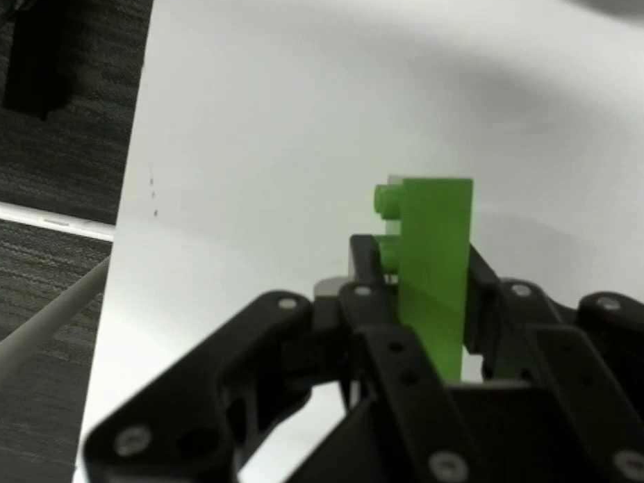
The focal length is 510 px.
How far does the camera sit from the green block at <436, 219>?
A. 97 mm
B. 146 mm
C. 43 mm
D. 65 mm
B.
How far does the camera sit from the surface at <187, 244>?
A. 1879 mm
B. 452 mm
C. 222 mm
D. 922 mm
C.
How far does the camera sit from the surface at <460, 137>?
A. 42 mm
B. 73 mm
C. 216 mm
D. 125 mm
C.
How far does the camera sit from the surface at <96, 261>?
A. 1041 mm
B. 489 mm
A.
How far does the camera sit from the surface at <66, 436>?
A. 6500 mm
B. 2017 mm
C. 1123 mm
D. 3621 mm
C.
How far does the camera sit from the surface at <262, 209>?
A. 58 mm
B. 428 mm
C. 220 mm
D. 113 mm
C.
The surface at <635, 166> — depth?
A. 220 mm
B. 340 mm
A.
